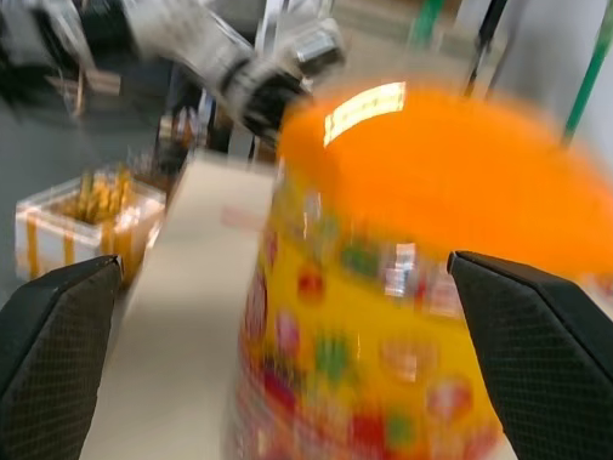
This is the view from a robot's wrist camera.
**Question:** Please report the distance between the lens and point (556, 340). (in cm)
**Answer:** 7.1

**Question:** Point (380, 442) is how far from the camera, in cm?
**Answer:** 21.5

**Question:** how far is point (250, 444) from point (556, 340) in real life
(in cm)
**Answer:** 23.4

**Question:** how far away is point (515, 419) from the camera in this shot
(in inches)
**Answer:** 3.2

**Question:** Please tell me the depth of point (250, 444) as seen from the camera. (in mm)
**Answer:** 268

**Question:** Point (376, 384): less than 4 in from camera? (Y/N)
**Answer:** N

